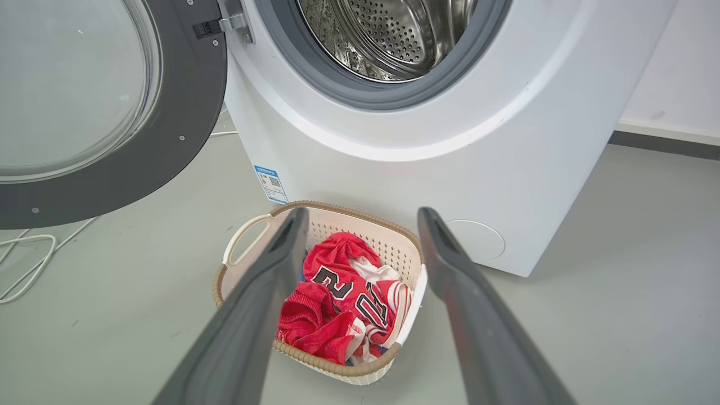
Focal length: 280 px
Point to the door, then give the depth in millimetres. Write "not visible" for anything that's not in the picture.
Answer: (185,113), 422 millimetres
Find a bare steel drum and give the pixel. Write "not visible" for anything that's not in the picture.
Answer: (388,34)
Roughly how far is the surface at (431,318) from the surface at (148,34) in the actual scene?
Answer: 599 millimetres
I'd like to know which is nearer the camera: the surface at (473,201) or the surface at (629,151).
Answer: the surface at (473,201)
